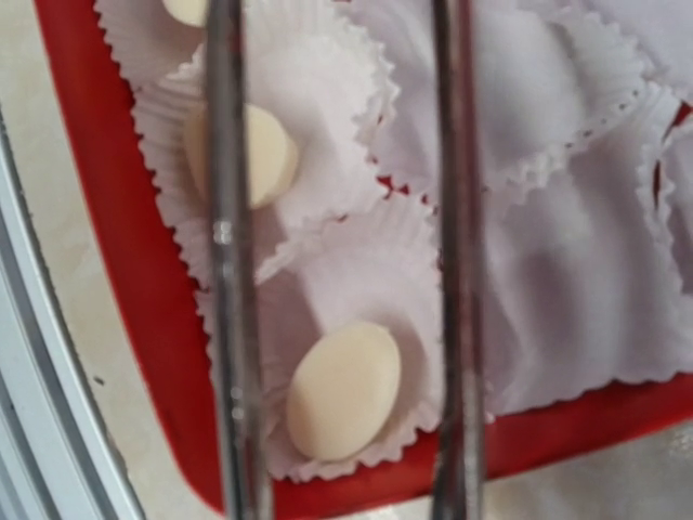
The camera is 0.159 m above the counter.
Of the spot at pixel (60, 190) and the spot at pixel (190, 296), the spot at pixel (60, 190) is lower.
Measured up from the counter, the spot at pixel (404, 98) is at 0.020 m.
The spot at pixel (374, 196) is 0.024 m above the counter.
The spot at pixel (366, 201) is 0.023 m above the counter.
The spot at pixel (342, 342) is 0.018 m above the counter.
